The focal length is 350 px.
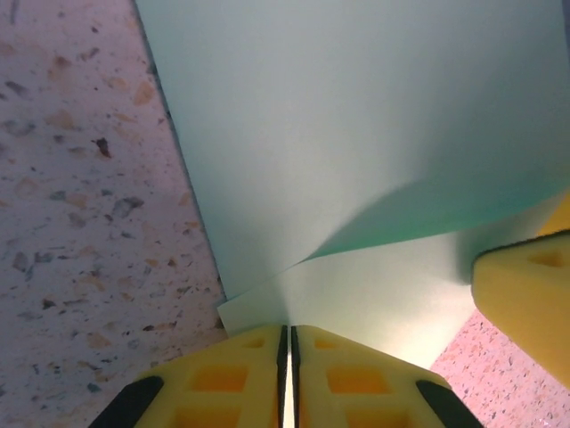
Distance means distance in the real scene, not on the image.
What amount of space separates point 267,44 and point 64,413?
0.091 metres

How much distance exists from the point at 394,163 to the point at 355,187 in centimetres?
1.3

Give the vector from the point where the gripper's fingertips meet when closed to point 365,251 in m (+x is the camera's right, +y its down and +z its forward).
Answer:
(0.021, -0.024, 0.003)

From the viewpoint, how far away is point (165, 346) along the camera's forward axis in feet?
0.265

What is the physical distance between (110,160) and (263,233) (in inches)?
1.42

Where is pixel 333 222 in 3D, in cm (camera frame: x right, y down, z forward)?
(1.3, 0.2, 9.0)

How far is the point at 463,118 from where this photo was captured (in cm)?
9.9

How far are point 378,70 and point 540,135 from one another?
0.225 ft

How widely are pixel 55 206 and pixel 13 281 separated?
16 mm

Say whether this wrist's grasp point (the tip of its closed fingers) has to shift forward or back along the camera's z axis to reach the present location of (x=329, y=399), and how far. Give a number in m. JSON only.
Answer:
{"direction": "back", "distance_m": 0.037}

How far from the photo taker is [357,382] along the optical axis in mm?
68

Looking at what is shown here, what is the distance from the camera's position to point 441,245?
0.346 ft

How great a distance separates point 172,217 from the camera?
0.240 ft

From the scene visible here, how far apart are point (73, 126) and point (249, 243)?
0.043 m

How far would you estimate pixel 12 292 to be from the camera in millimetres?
64

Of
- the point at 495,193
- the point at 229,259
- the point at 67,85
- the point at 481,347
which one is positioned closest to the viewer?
the point at 67,85

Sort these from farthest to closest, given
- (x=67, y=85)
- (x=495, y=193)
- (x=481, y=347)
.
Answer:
(x=481, y=347), (x=495, y=193), (x=67, y=85)

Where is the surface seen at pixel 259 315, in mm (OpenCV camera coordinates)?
(-6, 26, 89)

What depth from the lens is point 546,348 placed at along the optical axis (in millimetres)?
68

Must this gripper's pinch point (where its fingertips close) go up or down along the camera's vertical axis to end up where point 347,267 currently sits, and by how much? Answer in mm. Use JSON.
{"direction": "up", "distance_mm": 20}

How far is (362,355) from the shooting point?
0.070 m

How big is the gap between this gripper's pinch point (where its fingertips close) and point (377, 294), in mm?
30

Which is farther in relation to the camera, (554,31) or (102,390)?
(554,31)

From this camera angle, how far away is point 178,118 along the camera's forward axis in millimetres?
68

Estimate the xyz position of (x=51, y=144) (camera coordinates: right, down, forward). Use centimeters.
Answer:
(-4.1, -1.2, 6.1)

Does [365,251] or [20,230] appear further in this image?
[365,251]
